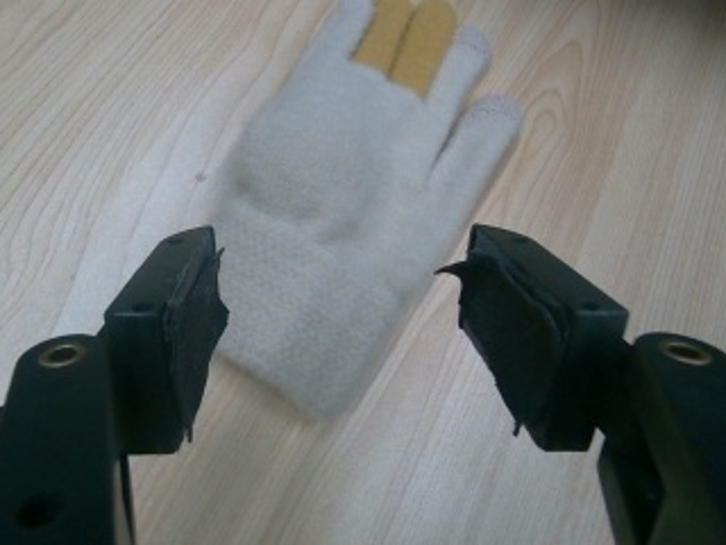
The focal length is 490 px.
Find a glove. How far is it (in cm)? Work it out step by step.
Pixel: (352, 175)
Endpoints: (248, 127), (447, 254)
Size in the image = √((447 − 248)² + (254 − 127)²) = 236 px
Real size ≈ 9.2 cm
Distance = focal length × real size ÷ size in the image = 490 × 9.2 ÷ 236 = 19.1 cm
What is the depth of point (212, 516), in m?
0.16
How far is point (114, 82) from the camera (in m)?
0.21
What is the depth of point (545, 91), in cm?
23.6
